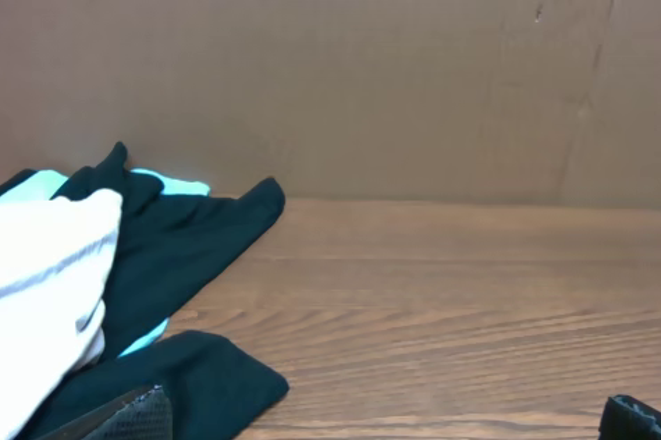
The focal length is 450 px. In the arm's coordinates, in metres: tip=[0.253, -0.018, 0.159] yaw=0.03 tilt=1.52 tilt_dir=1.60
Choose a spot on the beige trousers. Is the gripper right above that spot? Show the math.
Beige trousers: at (11, 313)
Spot straight below the gripper: below the image
Gap right in the image ≈ -0.231 m
Gap up in the image ≈ 0.164 m
Image right, in the arm's axes = (cos(yaw), sin(yaw)) = (cos(0.03), sin(0.03)) = (1.000, 0.030)
Image up, in the arm's axes = (-sin(yaw), cos(yaw)) = (-0.030, 1.000)
Move = gap right · image right + gap up · image up = -0.231 · (1.000, 0.030) + 0.164 · (-0.030, 1.000) = (-0.236, 0.157) m
Target = tip + move = (0.253, -0.018) + (-0.236, 0.157) = (0.017, 0.139) m
Length of the move = √((-0.236)² + 0.157²) = 0.283 m
Lined up (within 0.02 m)? 0.283 ≥ 0.02, so no
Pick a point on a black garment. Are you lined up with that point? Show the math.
Black garment: at (185, 251)
Spot straight below the gripper: below the image
Gap right in the image ≈ -0.186 m
Gap up in the image ≈ 0.319 m
Image right, in the arm's axes = (cos(yaw), sin(yaw)) = (cos(0.03), sin(0.03)) = (1.000, 0.030)
Image up, in the arm's axes = (-sin(yaw), cos(yaw)) = (-0.030, 1.000)
Move = gap right · image right + gap up · image up = -0.186 · (1.000, 0.030) + 0.319 · (-0.030, 1.000) = (-0.196, 0.313) m
Target = tip + move = (0.253, -0.018) + (-0.196, 0.313) = (0.057, 0.295) m
Length of the move = √((-0.196)² + 0.313²) = 0.369 m
Lined up (within 0.02 m)? 0.369 ≥ 0.02, so no
